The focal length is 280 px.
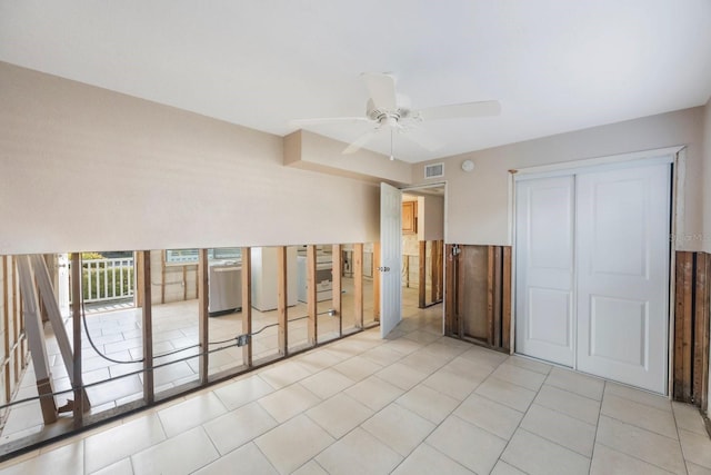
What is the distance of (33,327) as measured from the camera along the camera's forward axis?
2113 mm

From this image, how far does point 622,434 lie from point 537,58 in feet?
8.44

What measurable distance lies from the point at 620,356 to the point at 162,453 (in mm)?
3822

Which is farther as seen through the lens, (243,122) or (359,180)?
(359,180)

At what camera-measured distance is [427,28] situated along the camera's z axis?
1.40m

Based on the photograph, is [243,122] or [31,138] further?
[243,122]

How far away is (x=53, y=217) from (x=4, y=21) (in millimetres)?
1067

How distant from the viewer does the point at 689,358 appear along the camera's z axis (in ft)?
7.63

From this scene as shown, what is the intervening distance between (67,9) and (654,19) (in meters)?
2.74

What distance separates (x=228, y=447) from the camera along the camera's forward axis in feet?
6.05

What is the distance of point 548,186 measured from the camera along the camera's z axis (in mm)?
3047

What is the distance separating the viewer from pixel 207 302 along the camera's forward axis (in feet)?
8.70

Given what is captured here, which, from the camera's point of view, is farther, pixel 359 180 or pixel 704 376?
pixel 359 180

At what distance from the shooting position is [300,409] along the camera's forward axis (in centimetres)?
223

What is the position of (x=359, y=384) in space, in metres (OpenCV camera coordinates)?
(0.04, 1.36, 2.62)

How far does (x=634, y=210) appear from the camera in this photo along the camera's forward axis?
2568 mm

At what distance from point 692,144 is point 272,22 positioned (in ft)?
10.7

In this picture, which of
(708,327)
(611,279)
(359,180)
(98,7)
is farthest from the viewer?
(359,180)

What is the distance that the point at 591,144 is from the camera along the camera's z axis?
2.70m

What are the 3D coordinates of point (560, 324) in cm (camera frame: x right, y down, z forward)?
(219, 92, 302)

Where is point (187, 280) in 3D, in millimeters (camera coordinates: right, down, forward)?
(-3385, 871, 5688)

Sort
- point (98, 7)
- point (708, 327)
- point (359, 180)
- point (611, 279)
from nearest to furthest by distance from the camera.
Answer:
point (98, 7) < point (708, 327) < point (611, 279) < point (359, 180)

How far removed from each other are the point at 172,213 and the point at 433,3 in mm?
2285
